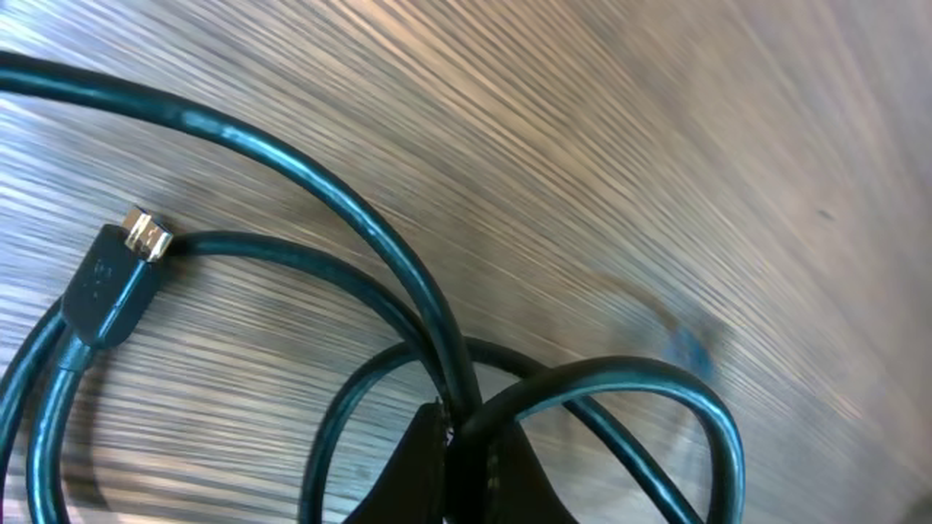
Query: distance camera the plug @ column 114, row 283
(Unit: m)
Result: 0.093 meters
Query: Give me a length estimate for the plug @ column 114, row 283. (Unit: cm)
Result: 2.8 centimeters
